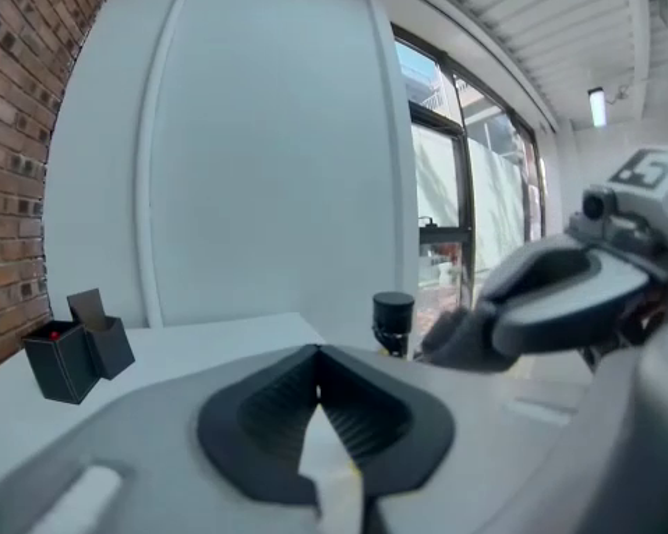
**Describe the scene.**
A dark gripper is in the foreground above a white table, with a black open-topped organizer on the left and a black cylindrical object near the window. Another gripper-like device with a black-and-white marker is on the right. Behind are white panels, a brick wall and tall dark-framed windows.

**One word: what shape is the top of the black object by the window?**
Round

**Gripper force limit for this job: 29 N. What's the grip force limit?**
29 N

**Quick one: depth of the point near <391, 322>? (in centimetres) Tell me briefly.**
15.5 cm, roughly.

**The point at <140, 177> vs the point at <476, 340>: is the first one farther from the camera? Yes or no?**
Yes.

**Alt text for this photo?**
Wrist view of a robot gripper over a white table

